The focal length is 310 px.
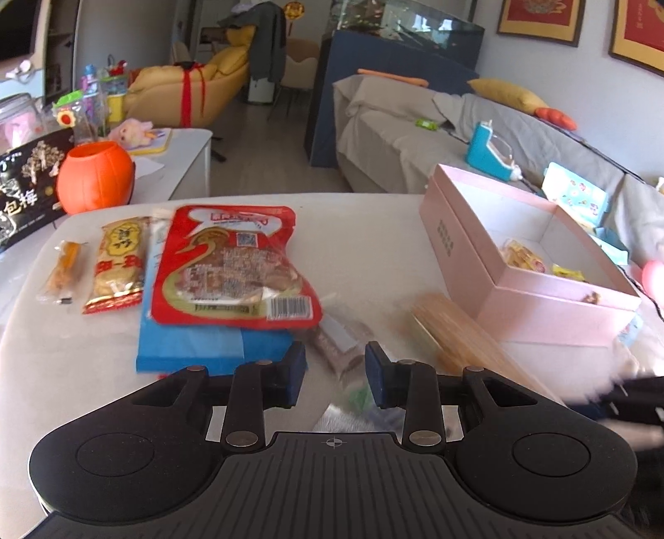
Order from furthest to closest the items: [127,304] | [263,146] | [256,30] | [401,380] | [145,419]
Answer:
1. [263,146]
2. [256,30]
3. [127,304]
4. [401,380]
5. [145,419]

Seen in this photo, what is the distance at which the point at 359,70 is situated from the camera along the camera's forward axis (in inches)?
57.70

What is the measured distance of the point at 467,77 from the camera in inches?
61.59

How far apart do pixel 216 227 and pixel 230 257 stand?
35mm

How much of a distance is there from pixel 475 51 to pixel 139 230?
7.479ft

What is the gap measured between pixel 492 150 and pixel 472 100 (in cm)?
82.8

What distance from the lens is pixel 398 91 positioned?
4.795 ft

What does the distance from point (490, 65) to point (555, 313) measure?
207.4cm

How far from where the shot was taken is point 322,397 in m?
0.161

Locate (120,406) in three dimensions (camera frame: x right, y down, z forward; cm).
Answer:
(-5.8, 3.6, 6.4)

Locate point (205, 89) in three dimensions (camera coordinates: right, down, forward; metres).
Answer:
(-0.678, -0.980, 1.337)

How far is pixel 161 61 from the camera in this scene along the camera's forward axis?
11.133 ft

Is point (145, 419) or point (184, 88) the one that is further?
point (184, 88)

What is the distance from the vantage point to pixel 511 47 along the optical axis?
1.285m

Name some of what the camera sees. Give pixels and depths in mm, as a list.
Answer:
- blue box (186, 348): 139 mm
- red pouch (233, 265): 178 mm

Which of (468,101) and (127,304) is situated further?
(468,101)

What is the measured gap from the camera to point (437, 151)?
39.16 inches

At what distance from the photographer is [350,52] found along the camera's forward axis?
144.5cm
